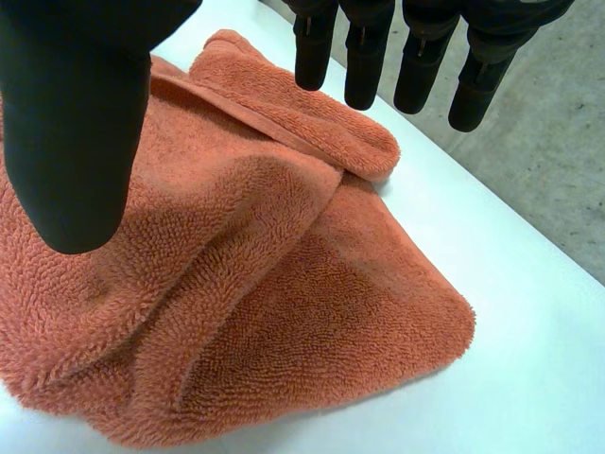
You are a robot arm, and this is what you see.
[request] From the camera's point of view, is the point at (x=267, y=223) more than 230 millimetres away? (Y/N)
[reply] N.
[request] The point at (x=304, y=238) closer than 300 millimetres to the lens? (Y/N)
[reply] Y.
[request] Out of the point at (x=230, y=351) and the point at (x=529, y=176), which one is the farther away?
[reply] point at (x=529, y=176)
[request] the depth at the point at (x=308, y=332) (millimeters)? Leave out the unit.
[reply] 167
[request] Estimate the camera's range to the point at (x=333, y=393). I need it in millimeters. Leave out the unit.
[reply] 156
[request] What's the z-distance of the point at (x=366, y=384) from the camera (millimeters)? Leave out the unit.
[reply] 167
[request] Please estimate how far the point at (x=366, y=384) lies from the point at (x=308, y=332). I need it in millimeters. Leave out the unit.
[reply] 35
